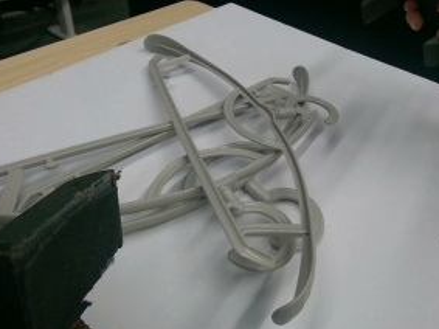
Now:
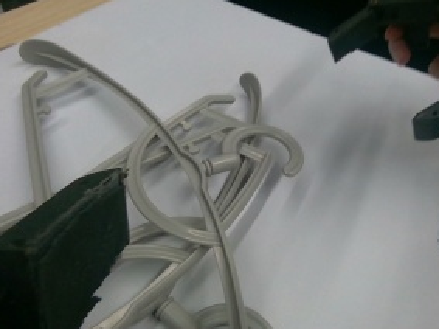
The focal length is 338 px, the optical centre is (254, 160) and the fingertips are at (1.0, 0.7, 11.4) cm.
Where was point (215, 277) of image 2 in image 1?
[284, 173]
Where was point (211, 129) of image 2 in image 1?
[275, 96]
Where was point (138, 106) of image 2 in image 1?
[228, 78]
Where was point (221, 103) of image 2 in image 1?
[280, 83]
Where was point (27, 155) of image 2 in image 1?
[156, 101]
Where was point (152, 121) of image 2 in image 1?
[238, 87]
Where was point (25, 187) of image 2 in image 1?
[158, 116]
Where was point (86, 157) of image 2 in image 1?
[192, 105]
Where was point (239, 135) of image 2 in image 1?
[295, 100]
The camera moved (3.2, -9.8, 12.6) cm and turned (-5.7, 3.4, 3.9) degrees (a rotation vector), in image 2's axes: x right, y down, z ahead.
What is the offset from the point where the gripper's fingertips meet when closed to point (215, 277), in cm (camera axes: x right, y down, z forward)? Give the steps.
Same point in image 1: (284, 173)
Lens distortion: small
Corrected for the turn = (284, 173) rotated by (5.7, -3.4, -3.9) degrees = (264, 138)
Parallax in y = 138 - 277 = -139 px
Pixels from centre = 138 - 160 = -22 px
Depth = (focal length * move down - pixels from centre * move ahead) / parallax = (338 * (-9.8) - (-22) * 12.6) / (-139) = (-3312.4 - (-277.2)) / (-139) = -3035.2 / (-139) = 21.8 cm
Right of the camera = (x - centre x) * depth / focal length = (215 - 254) * 21.8 / 338 = -2.5 cm
Down from the camera = (y - centre y) * depth / focal length = (277 - 160) * 21.8 / 338 = 7.5 cm
From the fingertips = (right, down, depth) - fingertips = (-2.5, 7.5, 21.8) - (1.0, 0.7, 11.4) = (-3.5, 6.8, 10.4) cm
Would closing now pinch that exact spot? no
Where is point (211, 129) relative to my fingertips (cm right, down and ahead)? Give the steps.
Same point in image 1: (275, 96)
Lens distortion: small
Corrected for the turn = (275, 96) rotated by (5.7, -3.4, -3.9) degrees = (250, 60)
Parallax in y = 60 - 129 = -69 px
Pixels from centre = 60 - 160 = -100 px
Depth = (focal length * move down - pixels from centre * move ahead) / parallax = (338 * (-9.8) - (-100) * 12.6) / (-69) = (-3312.4 - (-1260)) / (-69) = -2052.4 / (-69) = 29.7 cm
Right of the camera = (x - centre x) * depth / focal length = (211 - 254) * 29.7 / 338 = -3.8 cm
Down from the camera = (y - centre y) * depth / focal length = (129 - 160) * 29.7 / 338 = -2.7 cm
From the fingertips = (right, down, depth) - fingertips = (-3.8, -2.7, 29.7) - (1.0, 0.7, 11.4) = (-4.8, -3.4, 18.3) cm
Would closing now pinch that exact spot? no
